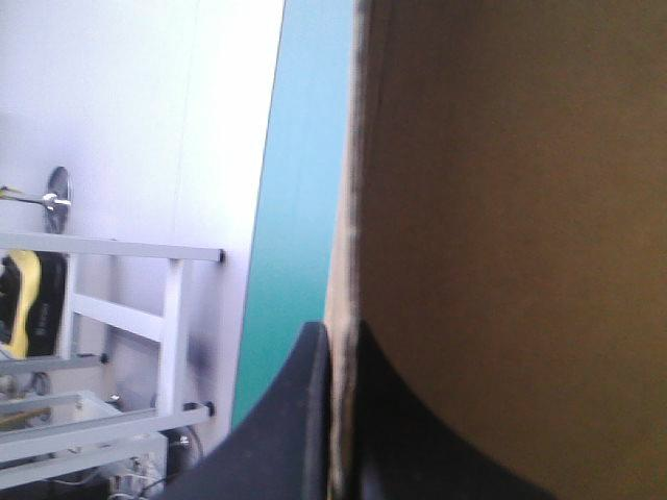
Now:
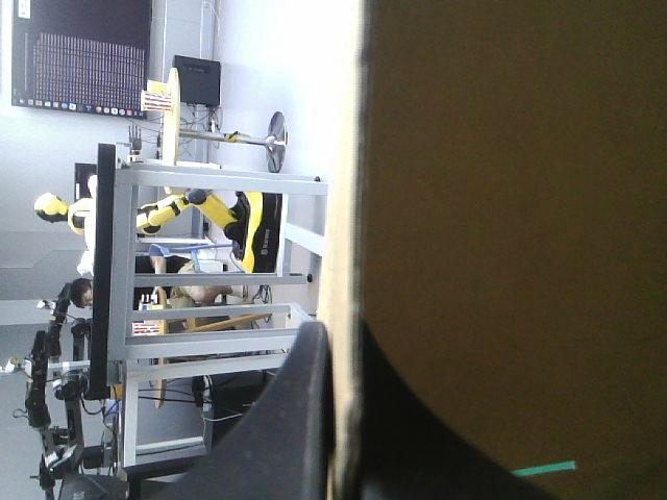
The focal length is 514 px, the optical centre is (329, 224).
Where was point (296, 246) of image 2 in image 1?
[87, 320]
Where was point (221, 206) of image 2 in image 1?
out of view
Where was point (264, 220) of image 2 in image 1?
[41, 292]
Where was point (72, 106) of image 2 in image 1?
out of view
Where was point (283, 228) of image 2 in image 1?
[70, 300]
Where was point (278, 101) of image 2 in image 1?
[61, 155]
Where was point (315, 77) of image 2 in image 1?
[110, 133]
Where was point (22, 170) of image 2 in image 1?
out of view
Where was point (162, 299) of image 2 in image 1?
out of view
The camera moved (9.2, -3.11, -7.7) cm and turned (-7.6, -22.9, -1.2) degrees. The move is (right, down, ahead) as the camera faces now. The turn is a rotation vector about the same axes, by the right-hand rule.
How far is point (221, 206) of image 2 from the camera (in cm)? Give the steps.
In image 1: out of view, so can't triangulate
Depth ~ 362.8 cm
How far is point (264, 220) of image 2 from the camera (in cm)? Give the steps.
In image 1: (41, 292)
Lens distortion: small
Without the rotation = (41, 292) rotated by (7.6, 22.9, 1.2) degrees = (273, 215)
Parallax in x = 273 - 264 = 9 px, too small to triangulate
Depth ~ 354.9 cm
